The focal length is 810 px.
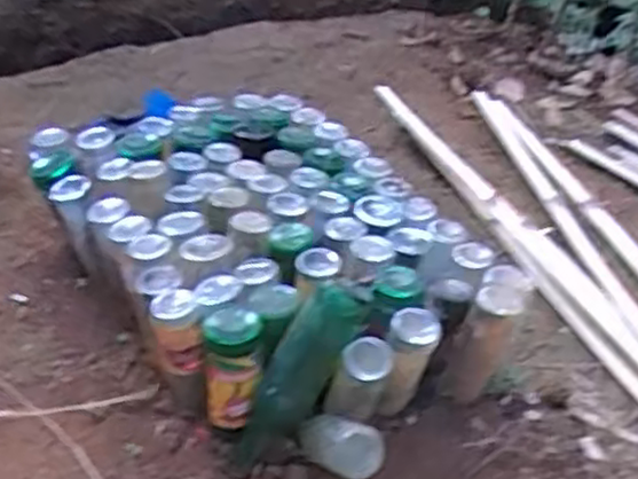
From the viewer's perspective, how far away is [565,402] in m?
1.211

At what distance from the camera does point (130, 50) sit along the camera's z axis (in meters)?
2.243

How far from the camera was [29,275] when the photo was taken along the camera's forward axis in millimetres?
1349

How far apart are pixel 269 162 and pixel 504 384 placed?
502mm

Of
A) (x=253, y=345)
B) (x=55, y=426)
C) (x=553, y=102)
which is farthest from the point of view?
(x=553, y=102)

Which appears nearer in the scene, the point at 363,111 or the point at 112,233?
the point at 112,233

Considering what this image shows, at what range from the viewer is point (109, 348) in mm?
1177

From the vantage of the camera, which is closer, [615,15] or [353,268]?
[353,268]

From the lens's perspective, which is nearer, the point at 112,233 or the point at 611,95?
the point at 112,233

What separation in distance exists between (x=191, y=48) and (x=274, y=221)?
1.340m

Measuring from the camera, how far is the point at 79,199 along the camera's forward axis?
3.974ft

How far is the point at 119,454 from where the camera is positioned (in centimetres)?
104.9

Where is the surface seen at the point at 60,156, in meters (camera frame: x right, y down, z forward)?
(-0.417, -0.134, 1.291)

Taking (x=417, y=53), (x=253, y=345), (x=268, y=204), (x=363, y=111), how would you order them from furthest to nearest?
(x=417, y=53), (x=363, y=111), (x=268, y=204), (x=253, y=345)

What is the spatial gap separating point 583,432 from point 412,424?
25.4cm

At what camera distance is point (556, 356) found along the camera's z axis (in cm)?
128.4

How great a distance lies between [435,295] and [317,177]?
31.8 cm

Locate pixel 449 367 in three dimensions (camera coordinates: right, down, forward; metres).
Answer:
(0.176, 0.172, 1.108)

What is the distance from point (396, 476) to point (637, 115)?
131.8 centimetres

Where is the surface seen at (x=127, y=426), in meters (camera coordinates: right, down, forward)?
(-0.259, 0.253, 1.089)

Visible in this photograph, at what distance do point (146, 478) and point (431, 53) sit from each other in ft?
5.317

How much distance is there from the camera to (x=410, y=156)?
1.779 metres

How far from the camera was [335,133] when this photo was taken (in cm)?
141.9
